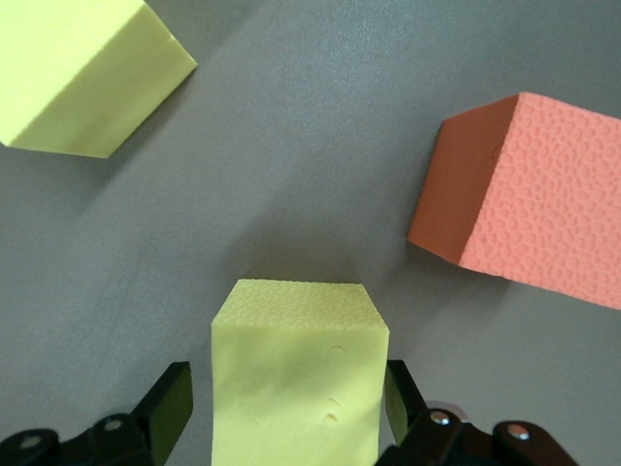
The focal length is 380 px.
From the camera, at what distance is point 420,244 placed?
16.3 centimetres

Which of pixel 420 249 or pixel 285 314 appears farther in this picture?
pixel 420 249

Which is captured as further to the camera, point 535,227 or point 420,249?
point 420,249

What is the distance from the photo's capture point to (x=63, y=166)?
17.2cm

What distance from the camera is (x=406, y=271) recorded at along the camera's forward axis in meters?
0.186

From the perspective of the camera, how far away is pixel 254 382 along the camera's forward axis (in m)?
0.128

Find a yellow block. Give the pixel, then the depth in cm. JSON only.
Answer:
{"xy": [296, 373], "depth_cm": 12.8}

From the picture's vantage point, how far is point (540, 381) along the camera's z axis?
19.8cm

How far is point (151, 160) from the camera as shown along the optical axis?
0.174m

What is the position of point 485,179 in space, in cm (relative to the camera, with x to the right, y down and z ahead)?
(5.7, -1.8, 12.2)

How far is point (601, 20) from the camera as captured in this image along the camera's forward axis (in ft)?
0.568

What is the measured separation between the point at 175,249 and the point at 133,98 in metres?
0.069

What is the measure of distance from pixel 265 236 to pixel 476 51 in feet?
0.430

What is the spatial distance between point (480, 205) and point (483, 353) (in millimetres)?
107

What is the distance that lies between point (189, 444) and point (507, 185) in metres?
0.194

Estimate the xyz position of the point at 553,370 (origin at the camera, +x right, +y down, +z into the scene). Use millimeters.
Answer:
(128, 72, 197)

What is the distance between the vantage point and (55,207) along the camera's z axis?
0.574ft

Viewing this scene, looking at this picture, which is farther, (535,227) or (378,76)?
(378,76)
